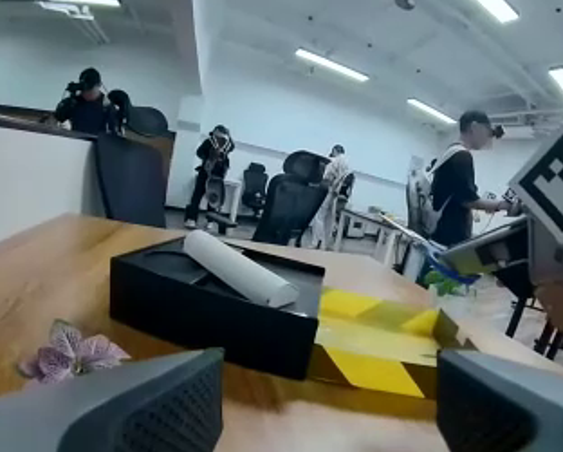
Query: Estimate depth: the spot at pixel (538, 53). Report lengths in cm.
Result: Approximately 235.6 cm
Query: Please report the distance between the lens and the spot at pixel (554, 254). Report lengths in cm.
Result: Approximately 13.9 cm
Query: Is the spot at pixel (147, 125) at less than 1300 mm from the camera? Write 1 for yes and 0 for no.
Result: 1
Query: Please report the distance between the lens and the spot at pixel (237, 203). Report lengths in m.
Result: Approximately 4.864 m
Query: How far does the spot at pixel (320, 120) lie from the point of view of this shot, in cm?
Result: Approximately 497.0 cm
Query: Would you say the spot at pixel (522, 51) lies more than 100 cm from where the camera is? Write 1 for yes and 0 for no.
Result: 1
